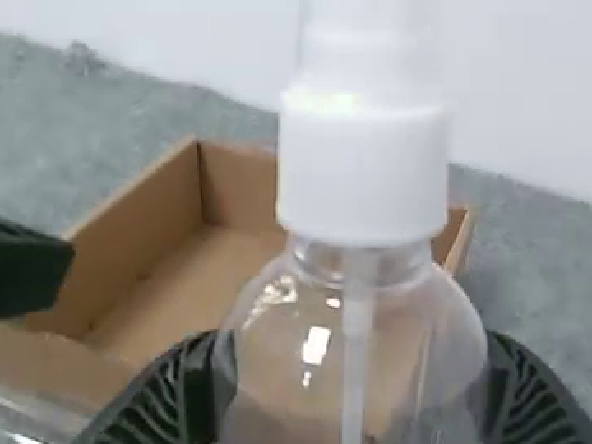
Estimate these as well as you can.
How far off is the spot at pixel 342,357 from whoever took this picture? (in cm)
Roughly 10.0 centimetres from the viewpoint.
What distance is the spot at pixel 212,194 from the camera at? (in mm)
The depth is 406 millimetres.
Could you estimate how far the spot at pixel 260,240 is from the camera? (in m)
Depth: 0.405 metres.
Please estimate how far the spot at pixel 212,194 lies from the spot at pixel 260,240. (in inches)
My estimate is 1.4 inches.
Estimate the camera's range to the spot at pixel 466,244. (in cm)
33.4 centimetres.
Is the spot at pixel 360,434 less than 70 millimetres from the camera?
no
